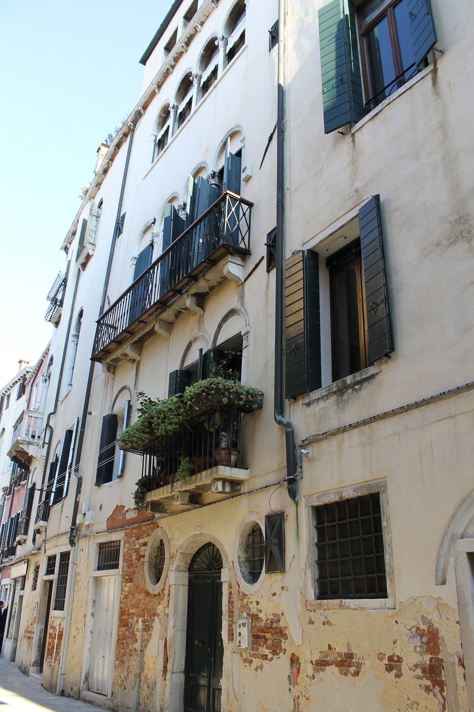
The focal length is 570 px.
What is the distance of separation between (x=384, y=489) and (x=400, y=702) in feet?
5.66

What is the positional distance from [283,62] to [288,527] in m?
7.10

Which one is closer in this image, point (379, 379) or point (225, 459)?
point (379, 379)

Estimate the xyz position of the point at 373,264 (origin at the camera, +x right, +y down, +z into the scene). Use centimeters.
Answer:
(146, -99, 608)

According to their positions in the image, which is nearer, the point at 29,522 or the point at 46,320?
the point at 29,522

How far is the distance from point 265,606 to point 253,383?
2803 millimetres

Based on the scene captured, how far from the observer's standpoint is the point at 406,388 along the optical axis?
539 cm

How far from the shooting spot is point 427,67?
20.5 feet

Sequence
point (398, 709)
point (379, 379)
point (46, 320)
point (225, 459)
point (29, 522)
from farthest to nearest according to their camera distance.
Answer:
point (46, 320) > point (29, 522) > point (225, 459) > point (379, 379) > point (398, 709)

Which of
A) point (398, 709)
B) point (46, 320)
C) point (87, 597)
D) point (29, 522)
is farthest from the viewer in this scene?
point (46, 320)

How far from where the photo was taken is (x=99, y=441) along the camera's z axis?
12758 mm

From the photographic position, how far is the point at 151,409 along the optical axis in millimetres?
8250

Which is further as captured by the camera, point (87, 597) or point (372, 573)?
point (87, 597)

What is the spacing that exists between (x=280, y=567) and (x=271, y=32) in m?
8.63

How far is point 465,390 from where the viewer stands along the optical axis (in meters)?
4.79

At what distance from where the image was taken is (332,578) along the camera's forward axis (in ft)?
18.8

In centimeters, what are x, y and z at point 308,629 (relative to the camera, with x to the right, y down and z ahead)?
(72, 277, 575)

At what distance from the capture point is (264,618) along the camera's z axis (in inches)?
253

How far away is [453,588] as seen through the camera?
446cm

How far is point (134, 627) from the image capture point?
9.19m

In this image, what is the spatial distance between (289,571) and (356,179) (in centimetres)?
460

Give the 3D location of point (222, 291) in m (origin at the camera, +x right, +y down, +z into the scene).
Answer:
(-0.23, -1.06, 9.23)

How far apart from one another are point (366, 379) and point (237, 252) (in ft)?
11.6
